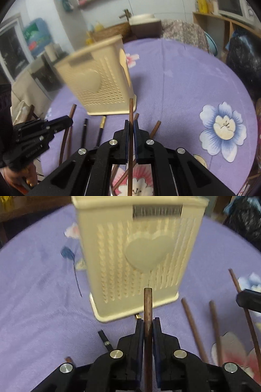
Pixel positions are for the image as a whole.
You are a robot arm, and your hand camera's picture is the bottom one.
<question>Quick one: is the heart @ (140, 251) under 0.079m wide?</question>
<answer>yes</answer>
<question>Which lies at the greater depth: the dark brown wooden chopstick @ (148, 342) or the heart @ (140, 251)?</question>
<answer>the heart</answer>
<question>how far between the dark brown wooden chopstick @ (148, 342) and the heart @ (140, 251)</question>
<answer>90mm</answer>
